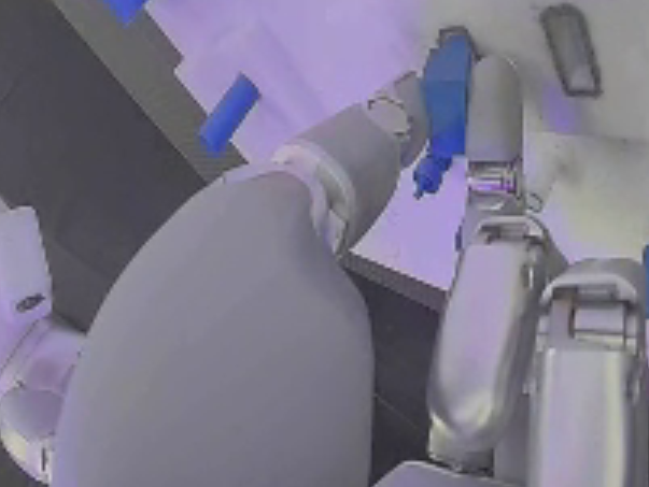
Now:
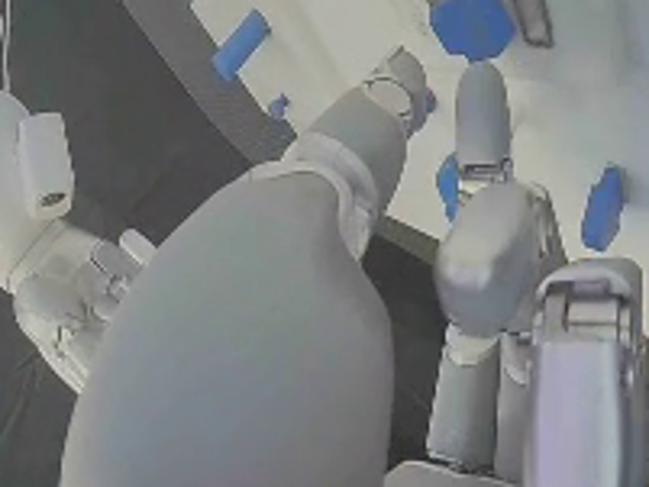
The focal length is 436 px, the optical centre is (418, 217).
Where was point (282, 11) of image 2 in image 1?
[272, 71]
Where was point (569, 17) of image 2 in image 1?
[621, 59]
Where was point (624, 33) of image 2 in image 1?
out of view
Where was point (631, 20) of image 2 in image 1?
out of view
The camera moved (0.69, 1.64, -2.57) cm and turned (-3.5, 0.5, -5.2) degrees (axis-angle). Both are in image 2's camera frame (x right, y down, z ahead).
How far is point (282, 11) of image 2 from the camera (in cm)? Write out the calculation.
Same point in image 1: (272, 71)
Lens distortion: too large to triangulate
Depth ≈ 23.3 cm
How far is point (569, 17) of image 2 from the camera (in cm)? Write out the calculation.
Same point in image 1: (621, 59)
Lens distortion: too large to triangulate
Depth ≈ 12.3 cm
